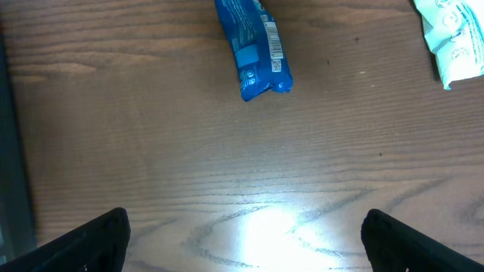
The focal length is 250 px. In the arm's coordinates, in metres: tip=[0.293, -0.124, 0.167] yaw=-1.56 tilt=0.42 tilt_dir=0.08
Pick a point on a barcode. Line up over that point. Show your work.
Barcode: pixel (271, 29)
Going straight down, the gripper lands at: (247, 161)
Gap right in the image ≈ 0.021 m
Gap up in the image ≈ 0.131 m
Image right, in the arm's axes = (cos(yaw), sin(yaw)) = (cos(-1.56), sin(-1.56)) = (0.011, -1.000)
Image up, in the arm's axes = (-sin(yaw), cos(yaw)) = (1.000, 0.011)
Move = gap right · image right + gap up · image up = 0.021 · (0.011, -1.000) + 0.131 · (1.000, 0.011) = (0.131, -0.020) m
New position = tip + move = (0.293, -0.124) + (0.131, -0.020) = (0.424, -0.144) m
Distance to move = √(0.131² + (-0.020)²) = 0.133 m
Already lined up (within 0.02 m)? 0.133 ≥ 0.02, so no
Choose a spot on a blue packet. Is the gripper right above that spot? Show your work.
Blue packet: pixel (247, 22)
Going straight down, the gripper lands at: (247, 161)
Gap right in the image ≈ -0.001 m
Gap up in the image ≈ 0.138 m
Image right, in the arm's axes = (cos(yaw), sin(yaw)) = (cos(-1.56), sin(-1.56)) = (0.011, -1.000)
Image up, in the arm's axes = (-sin(yaw), cos(yaw)) = (1.000, 0.011)
Move = gap right · image right + gap up · image up = -0.001 · (0.011, -1.000) + 0.138 · (1.000, 0.011) = (0.138, 0.003) m
New position = tip + move = (0.293, -0.124) + (0.138, 0.003) = (0.431, -0.121) m
Distance to move = √(0.138² + 0.003²) = 0.138 m
Lined up (within 0.02 m)? 0.138 ≥ 0.02, so no
